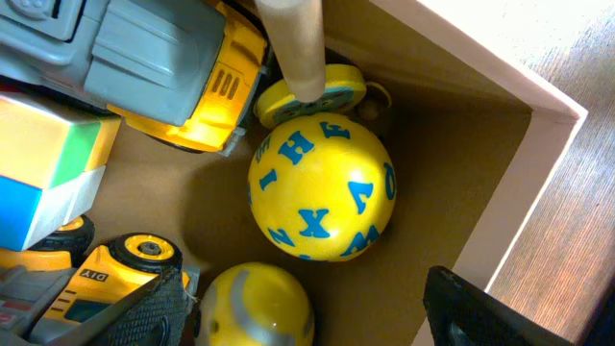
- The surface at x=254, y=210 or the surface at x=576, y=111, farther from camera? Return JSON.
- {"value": "surface at x=254, y=210"}
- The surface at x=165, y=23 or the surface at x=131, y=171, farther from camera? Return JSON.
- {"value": "surface at x=131, y=171"}
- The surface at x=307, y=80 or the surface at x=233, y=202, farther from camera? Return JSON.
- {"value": "surface at x=233, y=202"}
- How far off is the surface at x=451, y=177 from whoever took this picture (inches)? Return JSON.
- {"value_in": 4.2}
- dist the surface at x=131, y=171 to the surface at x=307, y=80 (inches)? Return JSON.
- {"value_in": 4.3}
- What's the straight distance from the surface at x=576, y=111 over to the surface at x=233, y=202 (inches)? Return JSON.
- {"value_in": 5.7}
